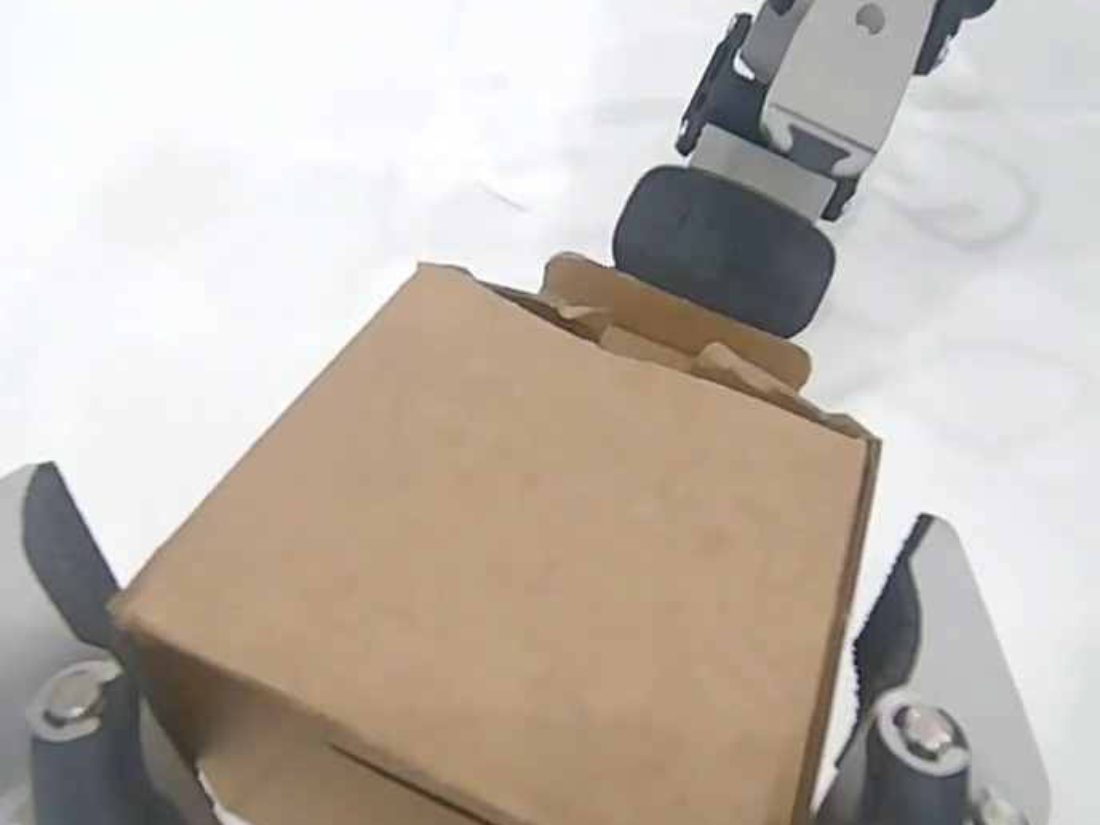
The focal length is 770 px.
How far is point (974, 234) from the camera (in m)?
0.277
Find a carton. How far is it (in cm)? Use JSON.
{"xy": [563, 427], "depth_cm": 11.2}
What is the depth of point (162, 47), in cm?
29.2
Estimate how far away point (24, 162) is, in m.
0.252
